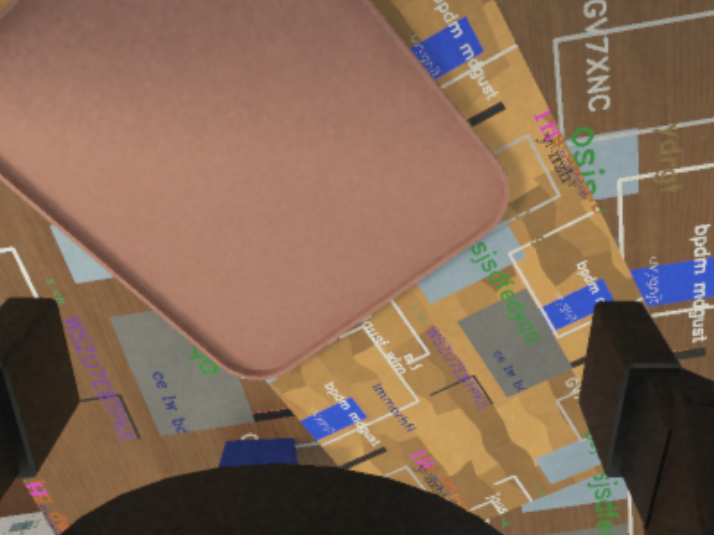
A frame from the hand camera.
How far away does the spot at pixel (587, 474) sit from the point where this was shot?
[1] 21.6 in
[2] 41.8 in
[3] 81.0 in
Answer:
[1] 21.6 in
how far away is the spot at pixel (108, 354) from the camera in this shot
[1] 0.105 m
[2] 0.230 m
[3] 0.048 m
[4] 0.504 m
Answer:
[4] 0.504 m
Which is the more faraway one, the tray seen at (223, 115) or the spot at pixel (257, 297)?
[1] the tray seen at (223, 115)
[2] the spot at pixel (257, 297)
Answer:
[2] the spot at pixel (257, 297)
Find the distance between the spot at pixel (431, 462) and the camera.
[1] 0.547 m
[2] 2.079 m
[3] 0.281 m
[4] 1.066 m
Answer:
[1] 0.547 m
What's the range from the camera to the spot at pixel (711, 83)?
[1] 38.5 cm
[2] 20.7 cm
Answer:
[1] 38.5 cm
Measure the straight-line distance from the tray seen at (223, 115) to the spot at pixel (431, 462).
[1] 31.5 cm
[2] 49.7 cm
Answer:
[1] 31.5 cm
